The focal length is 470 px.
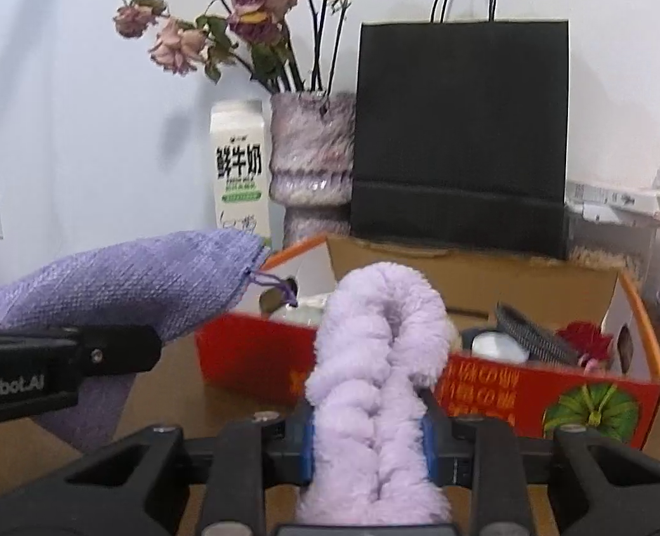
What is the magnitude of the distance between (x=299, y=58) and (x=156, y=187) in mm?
415

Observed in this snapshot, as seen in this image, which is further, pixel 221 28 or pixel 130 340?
pixel 221 28

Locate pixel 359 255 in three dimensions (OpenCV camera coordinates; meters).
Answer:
(0.033, -0.014, 0.532)

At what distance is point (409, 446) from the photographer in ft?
0.341

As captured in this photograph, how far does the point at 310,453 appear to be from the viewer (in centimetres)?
9.9

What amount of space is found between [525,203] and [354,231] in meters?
0.217

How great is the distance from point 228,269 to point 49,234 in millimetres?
1213

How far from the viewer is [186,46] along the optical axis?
0.521 meters

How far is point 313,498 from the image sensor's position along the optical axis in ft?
0.301

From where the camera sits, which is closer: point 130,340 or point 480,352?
point 130,340

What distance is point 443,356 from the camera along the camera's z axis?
13.2 centimetres

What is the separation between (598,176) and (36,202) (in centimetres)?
135.1

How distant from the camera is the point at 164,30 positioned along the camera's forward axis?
0.512m

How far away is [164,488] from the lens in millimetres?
72

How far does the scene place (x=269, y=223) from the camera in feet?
2.079

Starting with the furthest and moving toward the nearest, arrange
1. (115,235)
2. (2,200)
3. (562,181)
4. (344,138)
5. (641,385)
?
(2,200) > (115,235) > (344,138) > (562,181) > (641,385)

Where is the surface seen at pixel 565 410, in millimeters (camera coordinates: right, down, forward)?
(135, 82, 240)

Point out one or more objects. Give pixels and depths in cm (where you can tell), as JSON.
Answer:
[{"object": "fluffy lilac band", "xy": [377, 367]}, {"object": "red box", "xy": [494, 392], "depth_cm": 25.8}, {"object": "dark comb", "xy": [532, 335]}]
